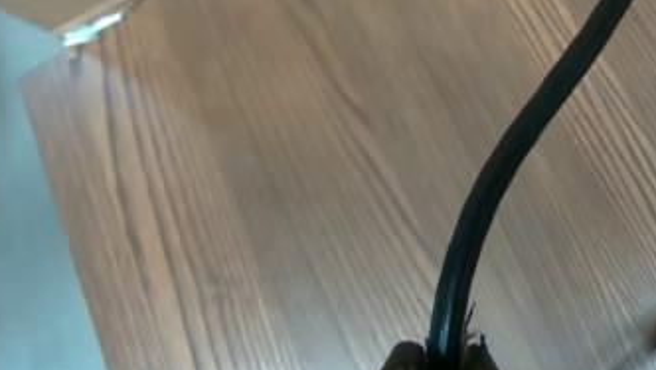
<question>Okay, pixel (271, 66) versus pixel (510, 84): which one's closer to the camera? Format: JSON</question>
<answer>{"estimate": "pixel (510, 84)"}</answer>
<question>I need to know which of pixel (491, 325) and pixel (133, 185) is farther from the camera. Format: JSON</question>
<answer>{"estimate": "pixel (133, 185)"}</answer>
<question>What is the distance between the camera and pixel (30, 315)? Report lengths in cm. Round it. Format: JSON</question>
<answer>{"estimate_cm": 170}</answer>
